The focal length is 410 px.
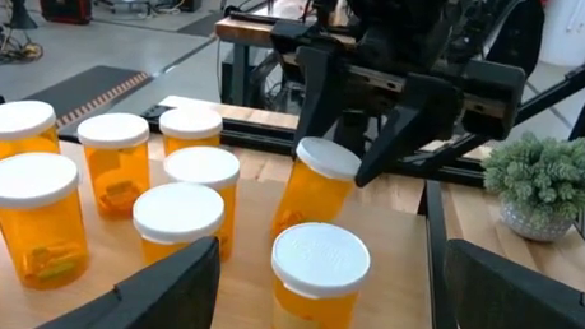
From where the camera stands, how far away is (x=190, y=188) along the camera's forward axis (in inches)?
8.82

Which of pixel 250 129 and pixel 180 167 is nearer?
pixel 180 167

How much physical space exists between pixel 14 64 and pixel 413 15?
3.830m

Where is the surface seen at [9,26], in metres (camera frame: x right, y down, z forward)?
(-2.420, -1.181, 3.632)

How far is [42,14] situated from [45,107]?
15.362ft

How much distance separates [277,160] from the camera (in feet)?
2.324

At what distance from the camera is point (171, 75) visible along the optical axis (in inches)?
131.75

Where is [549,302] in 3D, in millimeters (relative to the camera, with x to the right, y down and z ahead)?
(44, 24, 67)

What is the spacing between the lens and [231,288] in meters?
0.253

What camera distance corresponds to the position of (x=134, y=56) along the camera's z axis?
3680mm

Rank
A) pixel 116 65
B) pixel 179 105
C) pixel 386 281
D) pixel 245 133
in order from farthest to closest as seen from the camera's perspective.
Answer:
pixel 116 65
pixel 179 105
pixel 245 133
pixel 386 281

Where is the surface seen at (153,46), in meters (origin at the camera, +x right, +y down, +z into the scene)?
(-1.310, -1.110, 3.988)

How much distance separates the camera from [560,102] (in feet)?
2.033

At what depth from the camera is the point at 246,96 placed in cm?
189.6

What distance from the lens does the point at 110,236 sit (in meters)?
0.284

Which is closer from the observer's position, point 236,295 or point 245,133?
point 236,295

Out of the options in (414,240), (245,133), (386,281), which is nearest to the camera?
(386,281)

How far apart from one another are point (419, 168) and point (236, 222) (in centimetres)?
46.4

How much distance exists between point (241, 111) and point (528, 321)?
817mm

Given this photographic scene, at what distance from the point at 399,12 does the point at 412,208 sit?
41.3 cm

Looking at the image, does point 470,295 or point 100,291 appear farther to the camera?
point 100,291

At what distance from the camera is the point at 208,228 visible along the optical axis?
201mm

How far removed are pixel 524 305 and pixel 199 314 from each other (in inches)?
2.55
